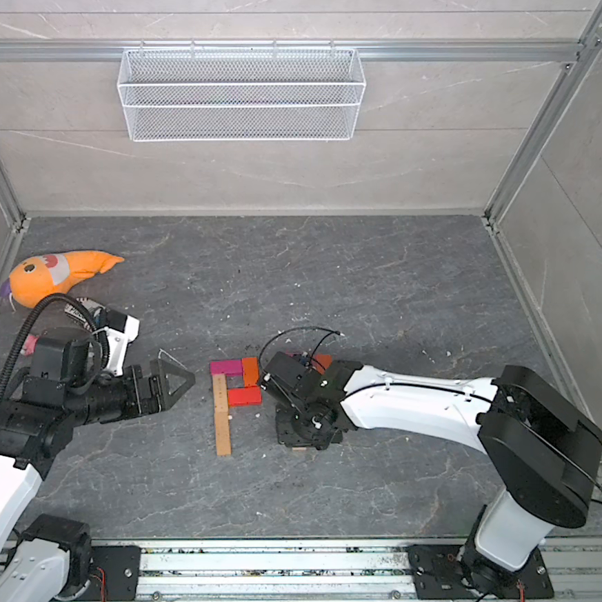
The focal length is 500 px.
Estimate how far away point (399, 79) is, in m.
0.99
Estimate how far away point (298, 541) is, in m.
0.79
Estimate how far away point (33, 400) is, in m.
0.57
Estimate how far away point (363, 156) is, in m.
1.14
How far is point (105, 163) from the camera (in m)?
1.15
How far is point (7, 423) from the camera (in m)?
0.52
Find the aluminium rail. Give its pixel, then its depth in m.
(173, 574), 0.762 m
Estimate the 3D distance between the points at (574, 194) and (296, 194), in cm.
57.2
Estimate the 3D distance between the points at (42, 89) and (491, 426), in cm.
96.9
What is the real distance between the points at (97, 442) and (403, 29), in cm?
92.3
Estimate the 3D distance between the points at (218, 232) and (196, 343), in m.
0.30
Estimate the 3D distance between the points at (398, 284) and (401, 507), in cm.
45.8
